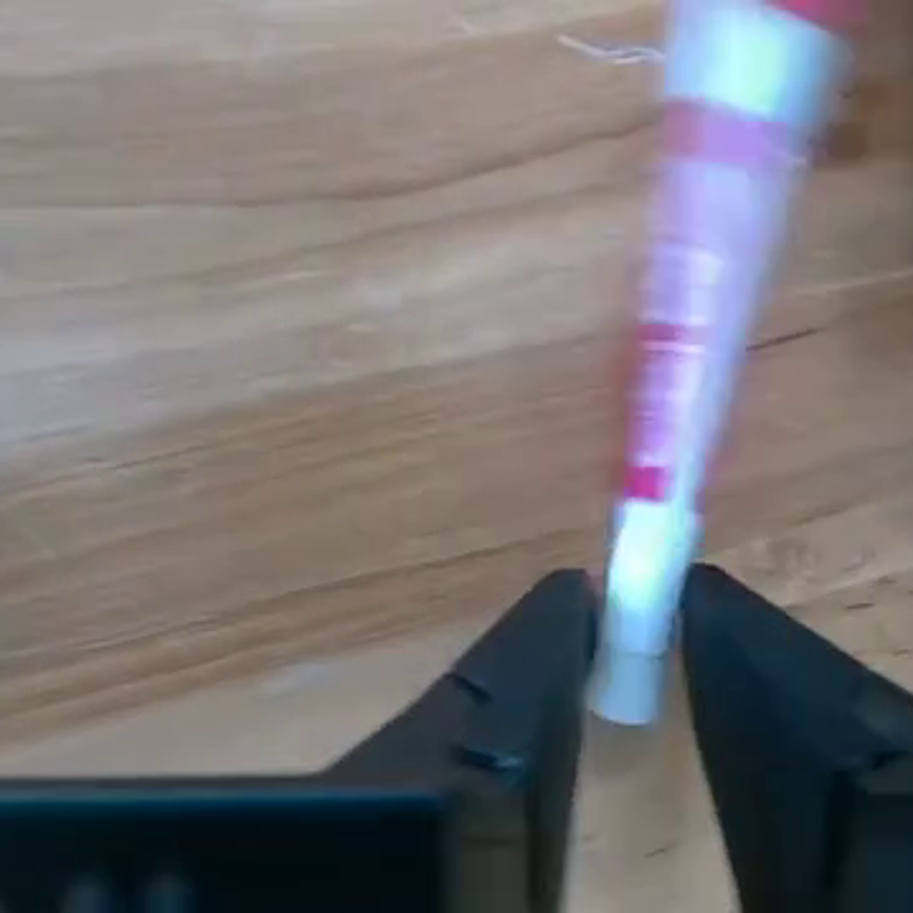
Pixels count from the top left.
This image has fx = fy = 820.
If you want to line up with the pink highlighter at (x=759, y=54), is it a left or a right move? -> For the pink highlighter at (x=759, y=54), it's right.
Looking at this photo, what's the depth of the pink highlighter at (x=759, y=54) in inches? -> Around 3.8 inches.
up/down in my cam frame to face the pink highlighter at (x=759, y=54) -> Go up to aim at the pink highlighter at (x=759, y=54).
